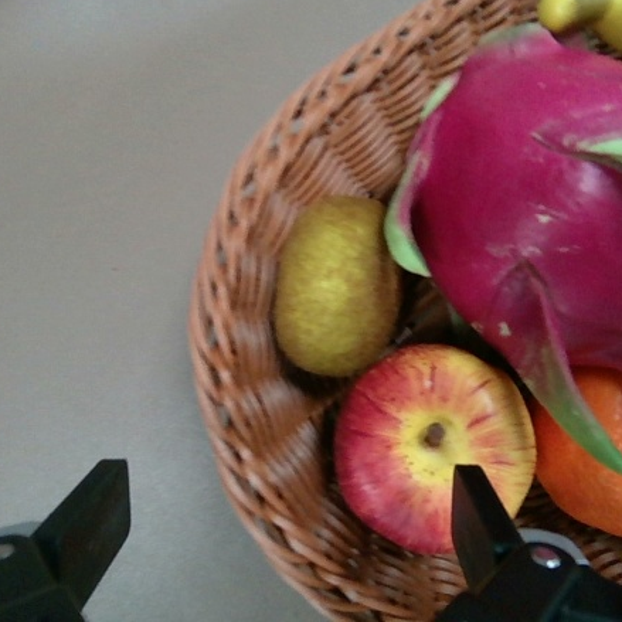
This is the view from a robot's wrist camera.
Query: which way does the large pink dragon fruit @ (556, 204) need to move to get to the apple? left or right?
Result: Left.
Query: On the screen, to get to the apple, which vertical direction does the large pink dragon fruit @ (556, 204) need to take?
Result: Down.
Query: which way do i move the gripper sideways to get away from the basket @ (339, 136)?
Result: Left.
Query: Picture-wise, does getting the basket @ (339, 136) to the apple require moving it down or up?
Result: Down.
